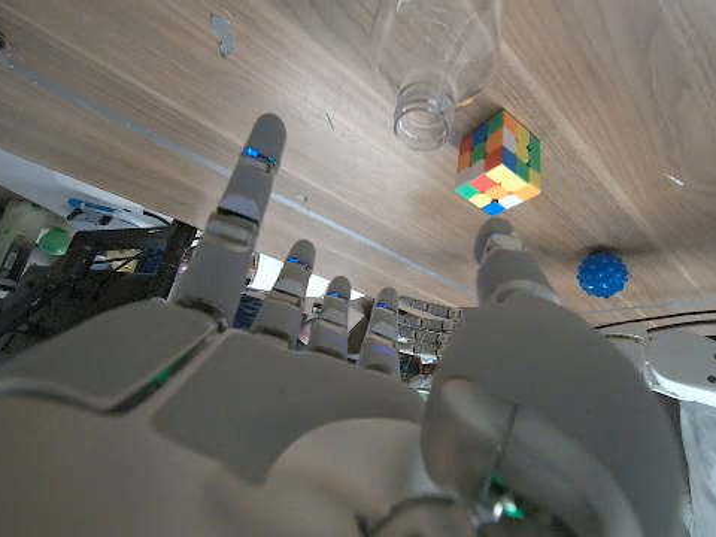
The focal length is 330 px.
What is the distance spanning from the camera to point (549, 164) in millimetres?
326

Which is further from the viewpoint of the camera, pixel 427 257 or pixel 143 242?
pixel 143 242

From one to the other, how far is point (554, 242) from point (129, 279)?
0.980m

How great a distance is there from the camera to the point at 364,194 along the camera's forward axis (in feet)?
1.490

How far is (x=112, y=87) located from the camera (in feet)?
1.247

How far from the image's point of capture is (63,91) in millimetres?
405

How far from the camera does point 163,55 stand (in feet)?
1.070

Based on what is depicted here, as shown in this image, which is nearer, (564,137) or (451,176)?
(564,137)

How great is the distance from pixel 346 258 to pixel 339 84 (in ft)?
1.297

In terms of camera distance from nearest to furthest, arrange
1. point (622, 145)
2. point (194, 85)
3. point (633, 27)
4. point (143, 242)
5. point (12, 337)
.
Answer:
point (633, 27) < point (622, 145) < point (194, 85) < point (143, 242) < point (12, 337)

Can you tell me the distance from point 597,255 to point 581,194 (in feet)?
0.434

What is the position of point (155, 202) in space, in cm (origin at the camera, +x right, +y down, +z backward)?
(-35.1, -10.7, -62.3)

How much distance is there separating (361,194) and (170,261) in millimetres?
459

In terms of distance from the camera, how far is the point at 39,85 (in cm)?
40.6

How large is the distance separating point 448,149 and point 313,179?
18.6 cm

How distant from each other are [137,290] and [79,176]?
0.357 meters

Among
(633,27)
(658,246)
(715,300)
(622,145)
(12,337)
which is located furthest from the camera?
(12,337)

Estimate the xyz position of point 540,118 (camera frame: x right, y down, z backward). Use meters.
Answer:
(0.164, -0.123, -0.282)

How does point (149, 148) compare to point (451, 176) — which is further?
point (149, 148)

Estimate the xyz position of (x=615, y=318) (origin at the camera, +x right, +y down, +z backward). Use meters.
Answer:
(0.552, 0.099, -0.655)

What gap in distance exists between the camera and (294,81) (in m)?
0.313

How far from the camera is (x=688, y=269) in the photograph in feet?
1.438

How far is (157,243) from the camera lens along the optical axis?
74.5 centimetres
